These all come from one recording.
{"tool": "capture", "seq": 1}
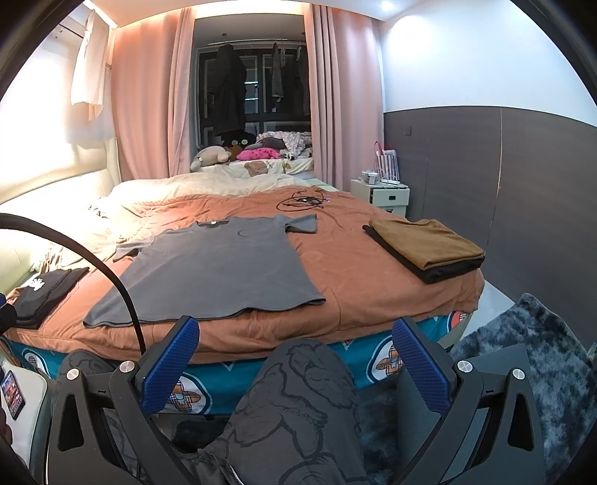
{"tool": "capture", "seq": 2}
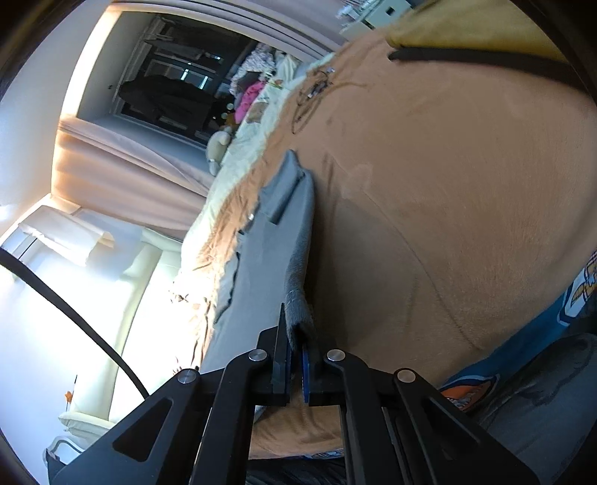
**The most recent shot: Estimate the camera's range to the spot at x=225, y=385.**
2.5 inches

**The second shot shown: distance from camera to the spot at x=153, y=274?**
65.2 inches

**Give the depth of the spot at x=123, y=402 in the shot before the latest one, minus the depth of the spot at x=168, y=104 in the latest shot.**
-59.2 inches

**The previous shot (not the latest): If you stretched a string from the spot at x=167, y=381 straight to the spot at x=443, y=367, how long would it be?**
4.5 inches

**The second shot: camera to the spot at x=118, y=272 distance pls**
57.7 inches

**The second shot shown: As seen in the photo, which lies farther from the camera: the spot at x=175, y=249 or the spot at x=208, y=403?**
The spot at x=175, y=249

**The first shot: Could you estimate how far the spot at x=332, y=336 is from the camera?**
13.6 inches

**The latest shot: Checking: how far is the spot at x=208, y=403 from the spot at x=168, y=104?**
90.8 inches

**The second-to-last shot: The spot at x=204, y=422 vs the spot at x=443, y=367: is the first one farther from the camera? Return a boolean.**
True

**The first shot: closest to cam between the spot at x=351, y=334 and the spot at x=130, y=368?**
The spot at x=130, y=368

